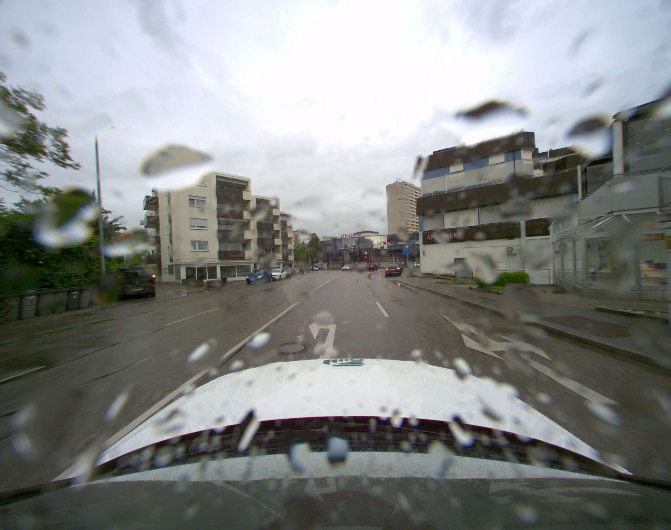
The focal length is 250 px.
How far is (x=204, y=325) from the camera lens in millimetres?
6854

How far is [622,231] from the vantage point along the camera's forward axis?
887 cm

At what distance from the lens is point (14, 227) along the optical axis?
30.4ft

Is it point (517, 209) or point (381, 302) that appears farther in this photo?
point (517, 209)

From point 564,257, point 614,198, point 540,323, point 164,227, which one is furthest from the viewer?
point 164,227

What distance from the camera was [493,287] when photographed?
11253 millimetres

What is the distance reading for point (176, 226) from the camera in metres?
30.9

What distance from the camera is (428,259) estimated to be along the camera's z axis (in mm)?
29919

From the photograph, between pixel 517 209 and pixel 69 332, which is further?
pixel 517 209

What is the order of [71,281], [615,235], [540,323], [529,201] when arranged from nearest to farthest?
[540,323], [615,235], [71,281], [529,201]

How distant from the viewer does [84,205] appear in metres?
24.3

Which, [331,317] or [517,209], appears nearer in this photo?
[331,317]

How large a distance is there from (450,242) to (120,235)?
36.3 meters

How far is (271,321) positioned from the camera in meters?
6.87

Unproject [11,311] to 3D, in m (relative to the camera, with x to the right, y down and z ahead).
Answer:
(-10.48, 1.52, 8.00)

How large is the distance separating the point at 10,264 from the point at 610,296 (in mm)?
22215

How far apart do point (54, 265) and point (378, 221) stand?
23.4 m

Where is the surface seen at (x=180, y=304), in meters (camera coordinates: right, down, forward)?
(-7.97, 2.00, 12.50)

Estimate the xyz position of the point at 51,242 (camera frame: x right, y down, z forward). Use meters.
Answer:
(-12.44, -0.91, 10.83)

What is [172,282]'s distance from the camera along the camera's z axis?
34031 millimetres

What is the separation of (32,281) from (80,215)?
1826 centimetres

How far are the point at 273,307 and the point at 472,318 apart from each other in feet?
21.9

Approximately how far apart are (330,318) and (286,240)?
5733cm
